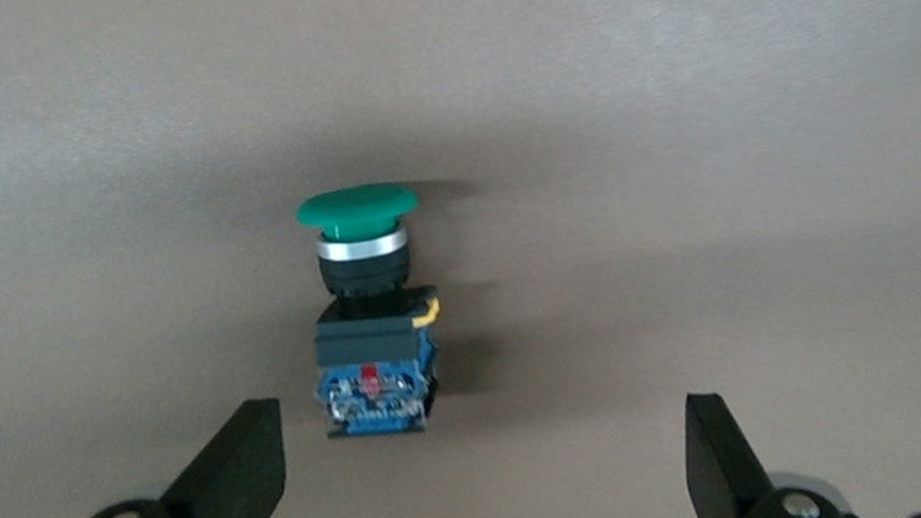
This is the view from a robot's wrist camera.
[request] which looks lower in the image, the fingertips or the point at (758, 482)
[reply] The point at (758, 482) is lower in the image.
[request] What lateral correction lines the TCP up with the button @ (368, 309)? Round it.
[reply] Probably 4 cm to the left.
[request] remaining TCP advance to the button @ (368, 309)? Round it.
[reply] I'd say 6 cm.
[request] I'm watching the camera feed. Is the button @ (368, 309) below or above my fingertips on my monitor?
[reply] In the image, the button @ (368, 309) is above the fingertips.
